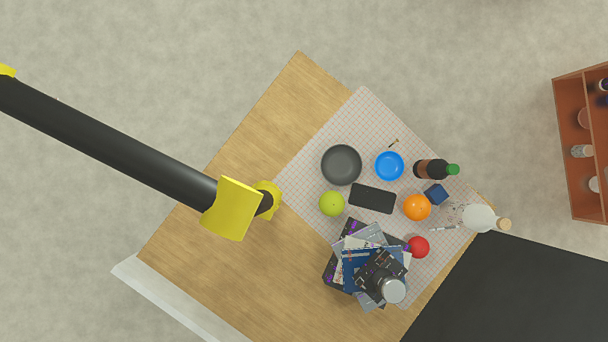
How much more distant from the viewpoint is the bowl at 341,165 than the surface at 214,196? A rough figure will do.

roughly 0.6 metres

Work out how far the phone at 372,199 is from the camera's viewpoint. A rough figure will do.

roughly 1.3 metres

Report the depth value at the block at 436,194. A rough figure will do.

roughly 1.3 metres

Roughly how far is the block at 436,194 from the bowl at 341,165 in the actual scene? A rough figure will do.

roughly 0.3 metres

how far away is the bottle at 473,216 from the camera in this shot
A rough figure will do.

roughly 1.1 metres

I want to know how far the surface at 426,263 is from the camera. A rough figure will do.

roughly 1.3 metres

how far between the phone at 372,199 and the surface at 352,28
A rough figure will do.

roughly 1.3 metres

